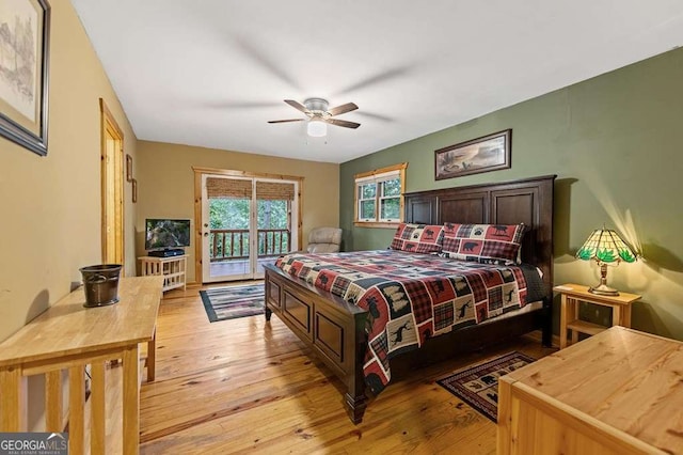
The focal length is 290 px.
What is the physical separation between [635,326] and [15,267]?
3.88m

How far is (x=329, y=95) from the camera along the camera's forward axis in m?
2.90

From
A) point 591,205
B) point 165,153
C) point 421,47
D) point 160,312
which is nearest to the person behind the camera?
point 421,47

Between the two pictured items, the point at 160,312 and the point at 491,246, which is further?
the point at 160,312

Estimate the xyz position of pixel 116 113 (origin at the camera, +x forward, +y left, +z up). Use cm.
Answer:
(299, 230, 116)

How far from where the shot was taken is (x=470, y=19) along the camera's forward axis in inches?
72.5

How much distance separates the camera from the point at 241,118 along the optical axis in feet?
11.7

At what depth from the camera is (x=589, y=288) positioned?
241 centimetres

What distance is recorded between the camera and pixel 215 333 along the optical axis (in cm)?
300

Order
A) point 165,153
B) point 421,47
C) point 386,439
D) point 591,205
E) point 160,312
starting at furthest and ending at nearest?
point 165,153 → point 160,312 → point 591,205 → point 421,47 → point 386,439

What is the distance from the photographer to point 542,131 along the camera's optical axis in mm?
2961

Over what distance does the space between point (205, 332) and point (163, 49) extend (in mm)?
2554

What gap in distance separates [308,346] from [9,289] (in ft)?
5.70

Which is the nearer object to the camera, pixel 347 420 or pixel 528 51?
pixel 347 420

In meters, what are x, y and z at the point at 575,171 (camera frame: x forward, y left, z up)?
(2.71, -2.17, 0.52)

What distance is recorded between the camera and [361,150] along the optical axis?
525 cm

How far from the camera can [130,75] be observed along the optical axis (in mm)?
2547

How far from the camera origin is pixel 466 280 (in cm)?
221

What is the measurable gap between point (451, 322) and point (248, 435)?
1.45 m

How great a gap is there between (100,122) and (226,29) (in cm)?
133

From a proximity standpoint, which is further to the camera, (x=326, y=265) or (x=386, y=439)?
(x=326, y=265)

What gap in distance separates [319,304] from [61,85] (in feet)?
6.51

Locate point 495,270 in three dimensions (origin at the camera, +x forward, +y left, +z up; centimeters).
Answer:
(243, -128, -36)
